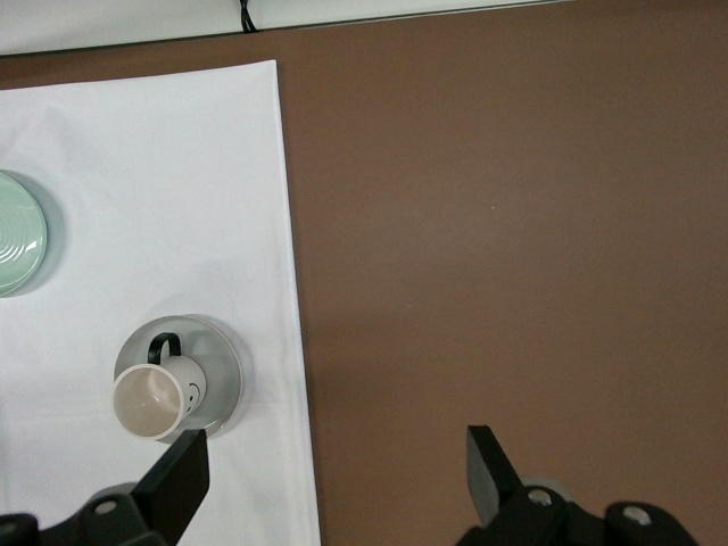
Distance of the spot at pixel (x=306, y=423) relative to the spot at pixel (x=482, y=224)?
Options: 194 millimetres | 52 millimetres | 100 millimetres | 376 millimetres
376 millimetres

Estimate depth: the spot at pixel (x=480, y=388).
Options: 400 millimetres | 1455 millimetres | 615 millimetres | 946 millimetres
615 millimetres

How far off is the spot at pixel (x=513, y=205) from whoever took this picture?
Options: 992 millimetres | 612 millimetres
612 millimetres

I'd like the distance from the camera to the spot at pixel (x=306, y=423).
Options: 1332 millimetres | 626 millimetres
626 millimetres

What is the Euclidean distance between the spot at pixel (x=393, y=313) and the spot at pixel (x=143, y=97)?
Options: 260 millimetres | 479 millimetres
479 millimetres

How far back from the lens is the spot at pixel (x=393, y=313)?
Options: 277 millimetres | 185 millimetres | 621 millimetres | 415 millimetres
621 millimetres

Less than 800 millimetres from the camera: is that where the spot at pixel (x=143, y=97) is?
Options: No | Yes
Yes

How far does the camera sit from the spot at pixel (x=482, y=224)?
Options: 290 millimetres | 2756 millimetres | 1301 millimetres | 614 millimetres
614 millimetres

